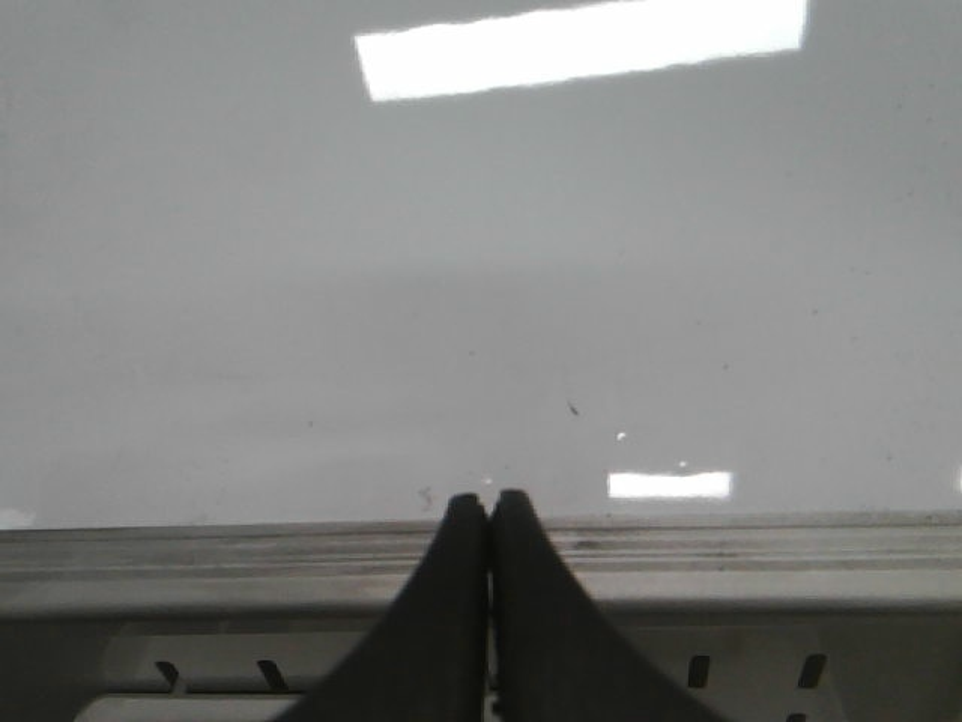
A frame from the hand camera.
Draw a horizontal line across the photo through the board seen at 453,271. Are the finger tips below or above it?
The finger tips appear below the board seen at 453,271 in the photo.
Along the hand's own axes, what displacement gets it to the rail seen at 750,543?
Move the gripper 2.4 inches to the right, 1.2 inches down and 1.7 inches forward.
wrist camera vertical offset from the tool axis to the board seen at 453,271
Approximately 0.9 inches up.
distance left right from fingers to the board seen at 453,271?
About 0.3 inches to the left.
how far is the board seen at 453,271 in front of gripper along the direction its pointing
Roughly 3.3 inches ahead of the tips.
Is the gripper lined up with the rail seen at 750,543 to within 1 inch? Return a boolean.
False
